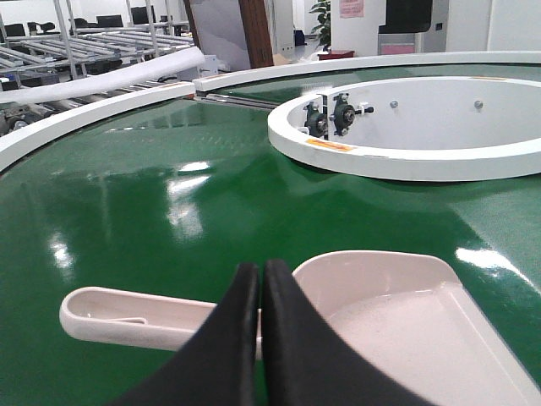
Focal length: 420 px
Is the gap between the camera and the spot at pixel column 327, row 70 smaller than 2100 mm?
yes
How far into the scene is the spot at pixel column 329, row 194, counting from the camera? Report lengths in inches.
Roughly 22.0 in from the viewpoint.
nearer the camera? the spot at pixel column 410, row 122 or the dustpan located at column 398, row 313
The dustpan located at column 398, row 313 is in front.
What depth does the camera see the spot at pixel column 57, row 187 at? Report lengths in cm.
The depth is 67.8 cm.
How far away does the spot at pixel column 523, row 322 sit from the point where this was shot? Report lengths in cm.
31.9 cm, roughly.
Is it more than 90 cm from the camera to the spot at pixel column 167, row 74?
yes
